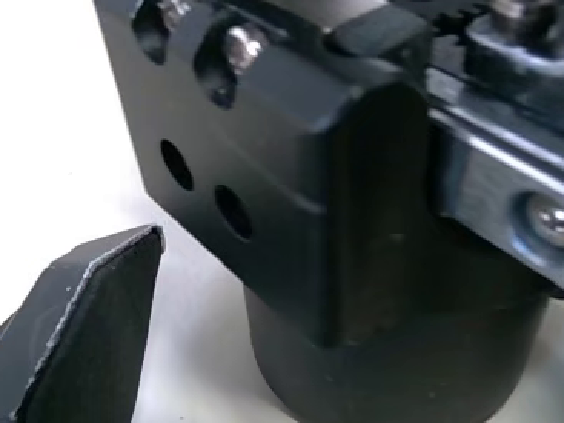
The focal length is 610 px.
[INFO] the point at x=57, y=140 depth: 0.148 m
[INFO] the point at x=454, y=26 z-depth: 0.063 m
[INFO] the point at x=205, y=122 distance from the point at x=225, y=65: 0.006 m
